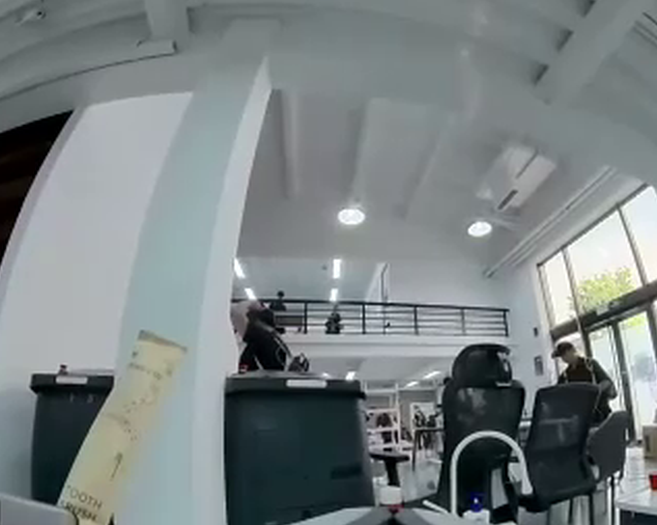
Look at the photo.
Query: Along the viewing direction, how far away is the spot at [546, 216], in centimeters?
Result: 489.4 centimeters
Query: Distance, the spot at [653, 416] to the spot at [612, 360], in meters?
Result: 1.186 meters
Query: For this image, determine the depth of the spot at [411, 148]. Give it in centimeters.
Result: 523.5 centimeters
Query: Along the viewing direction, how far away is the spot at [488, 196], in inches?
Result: 209.7 inches
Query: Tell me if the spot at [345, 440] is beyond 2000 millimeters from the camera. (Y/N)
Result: N
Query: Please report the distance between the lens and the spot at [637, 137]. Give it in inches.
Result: 56.8 inches
